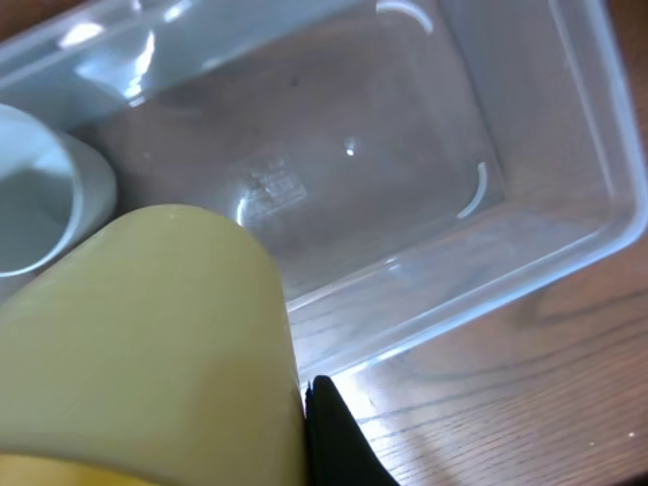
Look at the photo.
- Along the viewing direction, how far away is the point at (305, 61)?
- 269 mm
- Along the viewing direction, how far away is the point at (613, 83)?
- 196 mm
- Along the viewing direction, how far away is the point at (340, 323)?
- 299 mm
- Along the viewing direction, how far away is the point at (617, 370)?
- 335 mm
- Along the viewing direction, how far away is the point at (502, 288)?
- 209 mm
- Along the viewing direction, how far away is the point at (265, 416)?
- 71 mm
